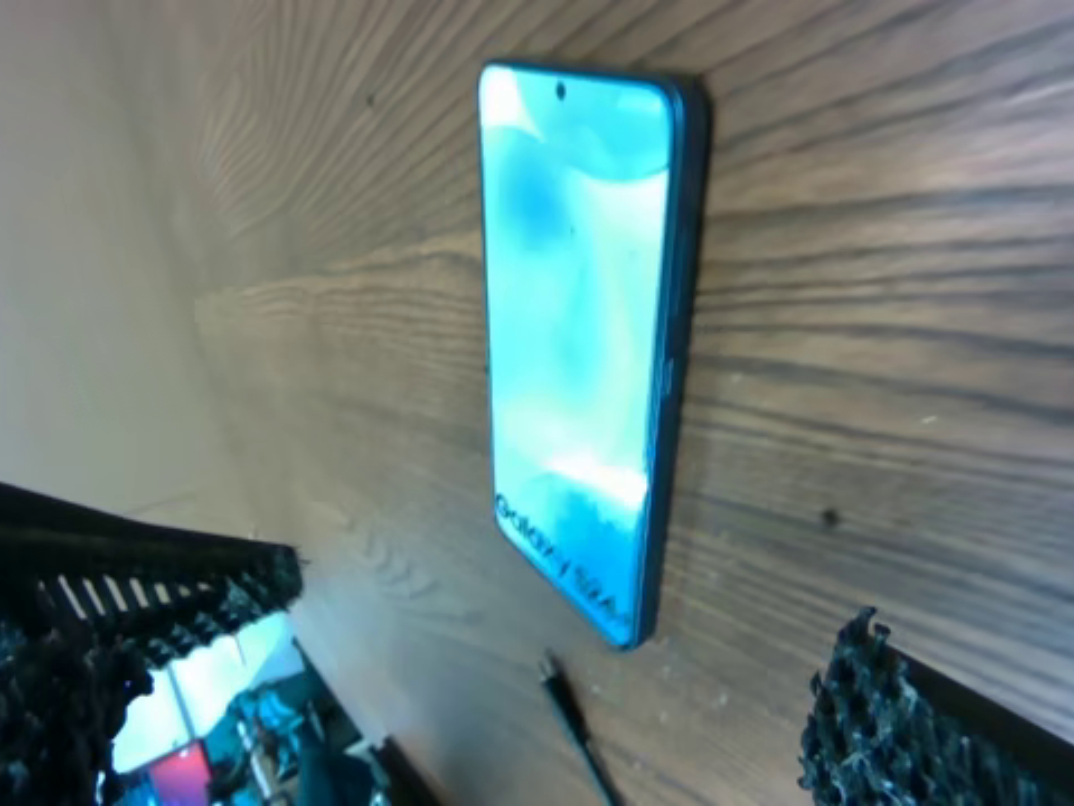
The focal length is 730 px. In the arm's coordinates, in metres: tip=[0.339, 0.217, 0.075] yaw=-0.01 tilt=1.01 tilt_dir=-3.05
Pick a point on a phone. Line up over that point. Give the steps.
Phone: pixel (594, 135)
Going straight down, the gripper lands at: (868, 465)
Gap right in the picture ≈ -0.075 m
Gap up in the picture ≈ 0.048 m
Picture right, in the arm's axes = (cos(yaw), sin(yaw)) = (cos(-0.01), sin(-0.01)) = (1.000, -0.010)
Picture up, in the arm's axes = (-sin(yaw), cos(yaw)) = (0.010, 1.000)
Move = gap right × picture right + gap up × picture up = -0.075 × (1.000, -0.010) + 0.048 × (0.010, 1.000) = (-0.075, 0.049) m
Target = tip + move = (0.339, 0.217) + (-0.075, 0.049) = (0.264, 0.266) m
Length of the move = √((-0.075)² + 0.049²) = 0.090 m
Lined up before moving (within 0.02 m)? 0.090 ≥ 0.02, so no
